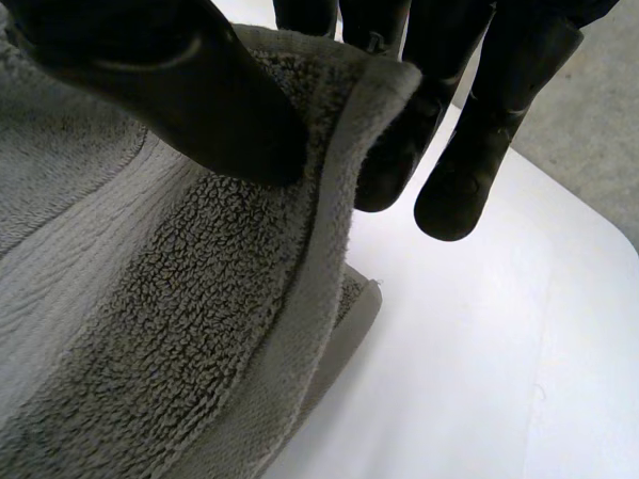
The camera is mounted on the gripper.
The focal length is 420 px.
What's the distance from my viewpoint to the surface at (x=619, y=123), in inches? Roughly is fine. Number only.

21

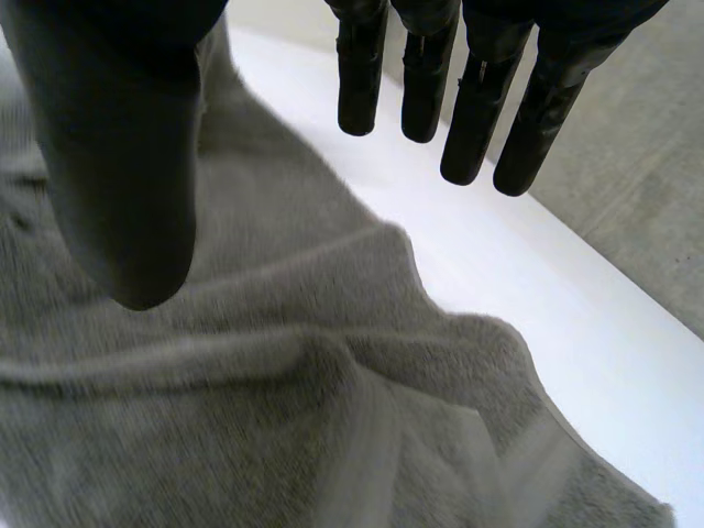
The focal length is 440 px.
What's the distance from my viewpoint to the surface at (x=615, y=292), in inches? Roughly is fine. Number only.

22

